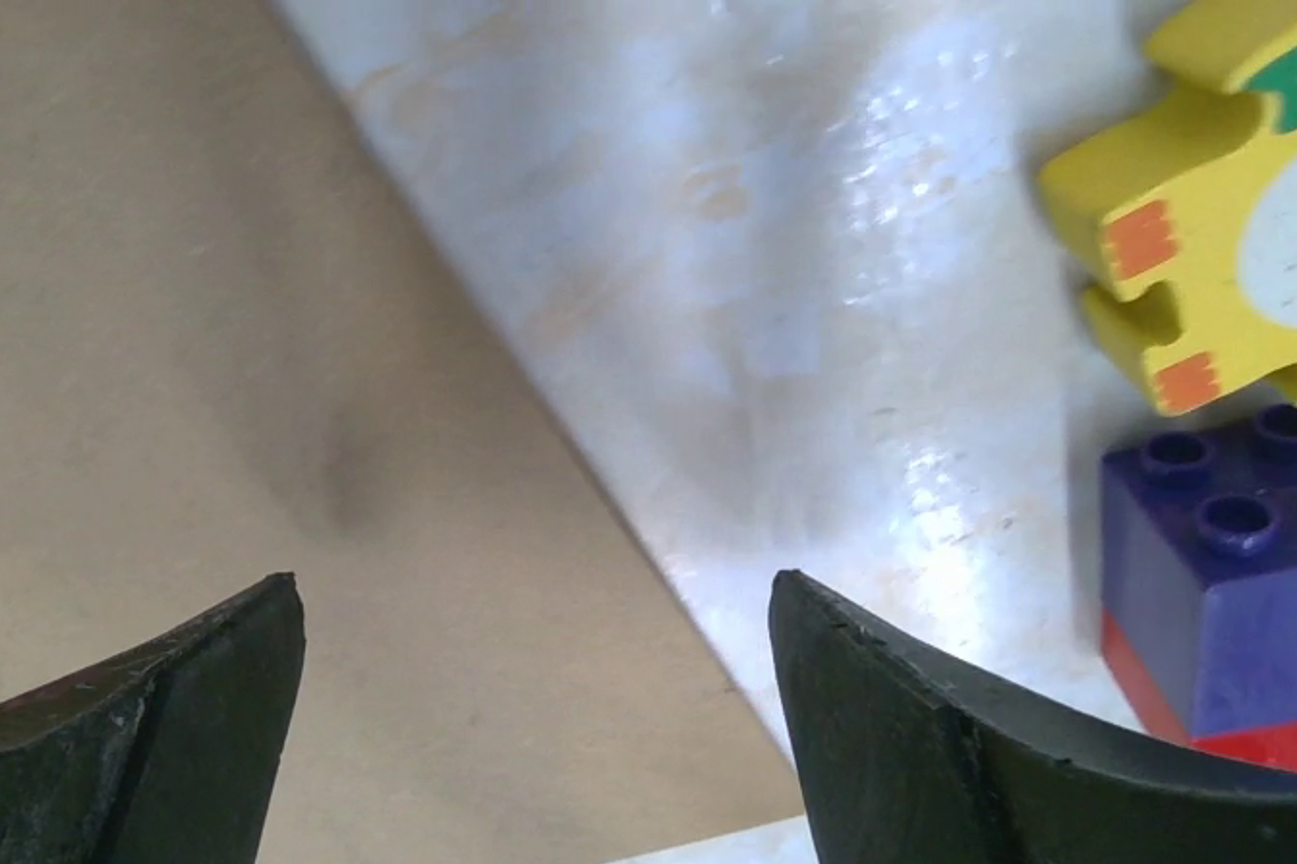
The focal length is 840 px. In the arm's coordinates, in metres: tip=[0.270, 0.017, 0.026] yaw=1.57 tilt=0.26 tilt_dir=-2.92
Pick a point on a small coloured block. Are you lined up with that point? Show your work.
Small coloured block: pixel (1236, 501)
Going straight down, the gripper lands at: (540, 537)
Gap right in the image ≈ 0.105 m
Gap up in the image ≈ 0.029 m
Image right, in the arm's axes = (cos(yaw), sin(yaw)) = (cos(1.57), sin(1.57)) = (0.001, 1.000)
Image up, in the arm's axes = (-sin(yaw), cos(yaw)) = (-1.000, 0.001)
Move = gap right × image right + gap up × image up = 0.105 × (0.001, 1.000) + 0.029 × (-1.000, 0.001) = (-0.029, 0.105) m
Goal = tip + move = (0.270, 0.017) + (-0.029, 0.105) = (0.241, 0.122) m
Length of the move = √((-0.029)² + 0.105²) = 0.109 m
Lined up (within 0.02 m)? 0.109 ≥ 0.02, so no
